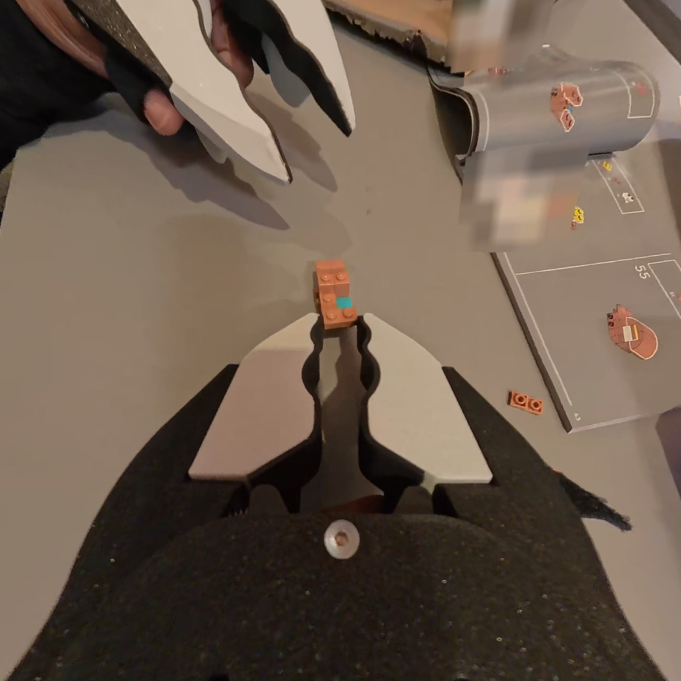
Input: What's the range from the camera to the surface at (x=194, y=490), in cm? Number only.
Output: 6.0
Input: What's the range from the camera to the surface at (x=272, y=432), in cm? Number only.
Output: 7.3
Input: What's the range from the camera to the surface at (x=190, y=387), in cm? Number only.
Output: 15.2
Input: What's the range from the camera to the surface at (x=99, y=427), in cm? Number only.
Output: 14.3
